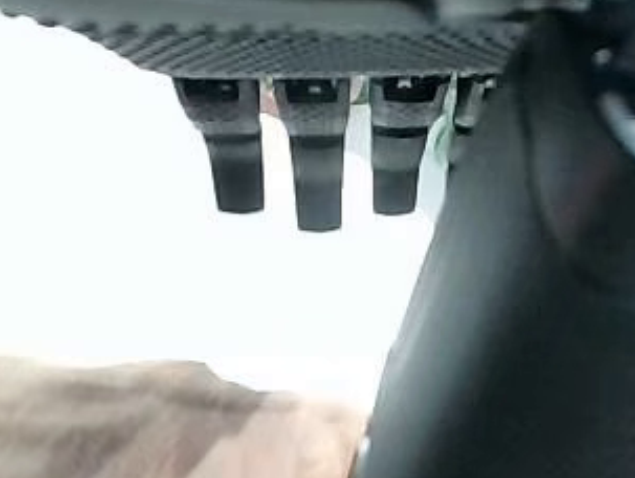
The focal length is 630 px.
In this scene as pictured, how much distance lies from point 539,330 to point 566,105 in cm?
2.2

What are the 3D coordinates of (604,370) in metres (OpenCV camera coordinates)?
(0.028, 0.013, 0.060)

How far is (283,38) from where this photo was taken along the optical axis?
72 millimetres

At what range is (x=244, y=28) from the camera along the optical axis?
70mm

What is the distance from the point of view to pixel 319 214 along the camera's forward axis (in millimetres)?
162

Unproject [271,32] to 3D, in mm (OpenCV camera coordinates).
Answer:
(-5, -23, 70)

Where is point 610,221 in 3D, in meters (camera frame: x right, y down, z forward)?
(0.026, -0.002, 0.054)

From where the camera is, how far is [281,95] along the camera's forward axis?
13.4 cm

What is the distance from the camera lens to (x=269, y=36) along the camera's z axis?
72mm

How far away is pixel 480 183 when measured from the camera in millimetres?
70

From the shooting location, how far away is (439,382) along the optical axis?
7.4cm

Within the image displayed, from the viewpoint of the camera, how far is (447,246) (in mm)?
76

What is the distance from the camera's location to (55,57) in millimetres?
264
